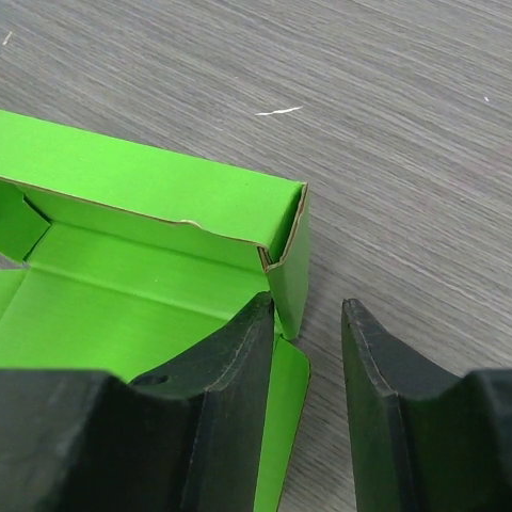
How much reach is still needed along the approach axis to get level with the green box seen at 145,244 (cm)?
4.0 centimeters

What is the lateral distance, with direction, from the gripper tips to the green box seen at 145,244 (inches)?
2.8 inches to the left

